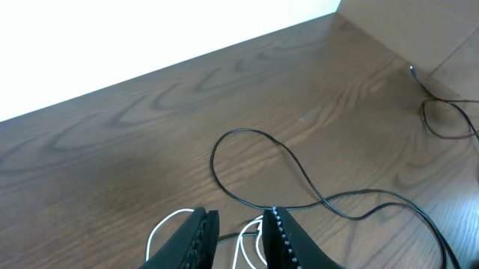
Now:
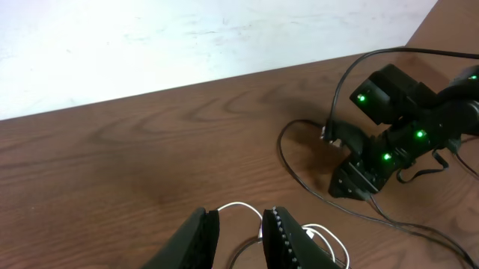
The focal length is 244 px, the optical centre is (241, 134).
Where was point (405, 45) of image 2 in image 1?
[335, 10]
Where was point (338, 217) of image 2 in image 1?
[290, 200]
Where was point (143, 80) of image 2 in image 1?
[46, 89]
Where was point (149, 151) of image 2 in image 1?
[68, 172]
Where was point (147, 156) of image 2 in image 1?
[66, 179]
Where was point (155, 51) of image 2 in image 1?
[50, 52]
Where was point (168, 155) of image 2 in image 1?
[92, 172]
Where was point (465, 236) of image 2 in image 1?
[406, 190]
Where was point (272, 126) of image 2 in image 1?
[210, 117]
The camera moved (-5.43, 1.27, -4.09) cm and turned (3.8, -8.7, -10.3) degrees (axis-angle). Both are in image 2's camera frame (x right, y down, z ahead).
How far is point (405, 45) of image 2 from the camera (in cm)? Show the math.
Match in image 1: (335, 10)
Lens distortion: small
With the camera's turn undone = (335, 10) rotated by (-3.8, 8.7, 10.3) degrees = (398, 44)
Disparity in x = 398 - 405 = -7 px, too small to triangulate
Depth ≈ 93.2 cm
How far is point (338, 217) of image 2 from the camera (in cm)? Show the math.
Match in image 1: (290, 200)
Lens distortion: small
With the camera's turn undone = (290, 200) rotated by (-3.8, 8.7, 10.3) degrees = (316, 232)
Disparity in x = 316 - 338 = -22 px
Pixels from centre = 316 - 241 = 75 px
Depth = (focal length · move right - pixels from centre · move ahead) / disparity = (244 · (-5.43) - 75 · (-4.09)) / (-22) = (-1324.92 - (-306.75)) / (-22) = -1018.17 / (-22) = 46.3 cm
